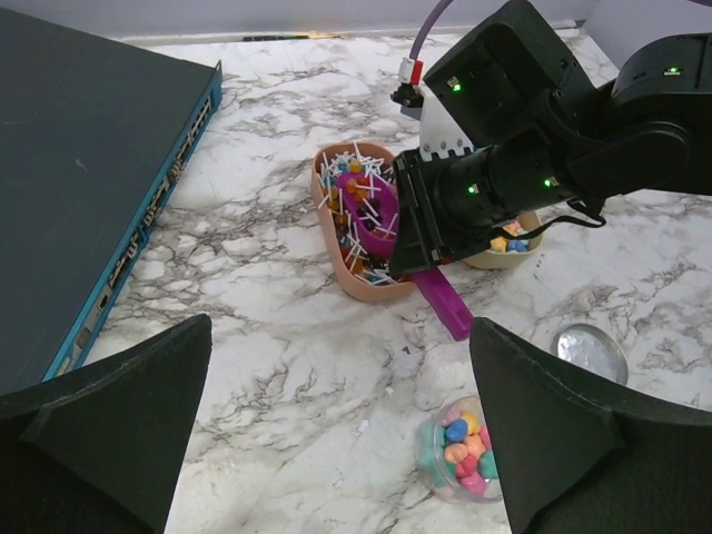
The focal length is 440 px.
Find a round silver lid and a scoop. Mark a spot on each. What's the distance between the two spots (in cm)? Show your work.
Round silver lid: pixel (584, 345), depth ≈ 48.7 cm
Scoop: pixel (453, 312), depth ≈ 39.4 cm
Difference across the image ≈ 17.5 cm
Depth difference = 48.7 - 39.4 = 9.3 cm
Distance = √(difference across the image² + depth difference²) = √(17.5² + 9.3²) = 19.8 cm
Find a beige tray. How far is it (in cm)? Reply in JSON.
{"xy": [357, 288], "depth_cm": 43.9}
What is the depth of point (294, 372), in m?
0.412
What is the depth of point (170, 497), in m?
0.119
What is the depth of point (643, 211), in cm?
61.3
